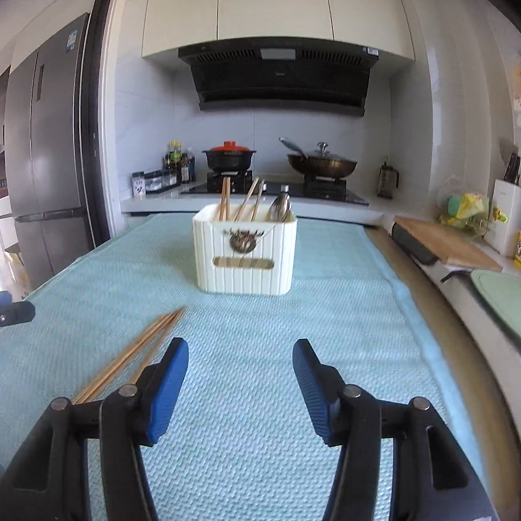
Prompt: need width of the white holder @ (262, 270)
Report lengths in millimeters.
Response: 156 mm

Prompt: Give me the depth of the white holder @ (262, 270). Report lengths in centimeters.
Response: 39 cm

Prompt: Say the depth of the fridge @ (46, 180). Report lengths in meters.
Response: 0.88 m

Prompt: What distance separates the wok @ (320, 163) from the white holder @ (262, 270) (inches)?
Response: 28 in

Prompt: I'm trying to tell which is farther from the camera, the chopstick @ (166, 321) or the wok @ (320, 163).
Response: the wok

